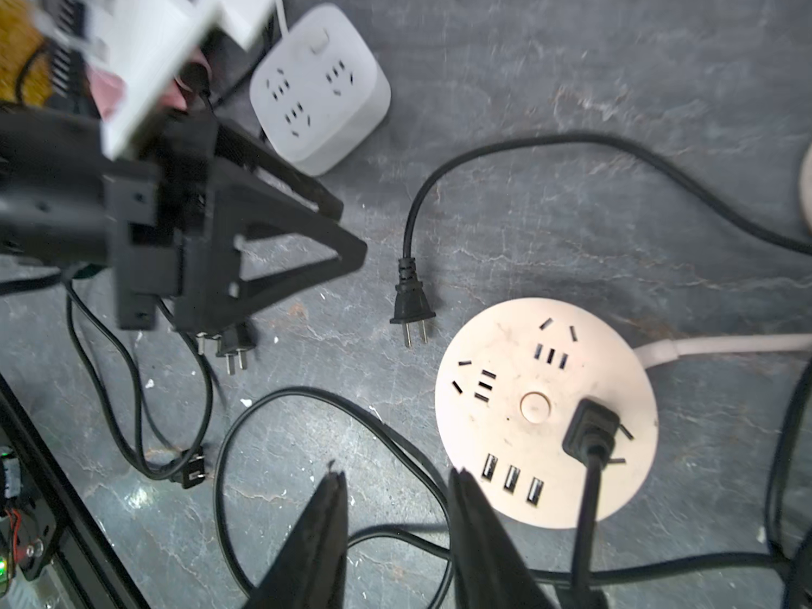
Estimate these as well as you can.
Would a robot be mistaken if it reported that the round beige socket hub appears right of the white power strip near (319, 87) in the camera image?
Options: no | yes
no
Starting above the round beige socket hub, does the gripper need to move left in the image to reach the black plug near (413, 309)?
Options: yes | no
yes
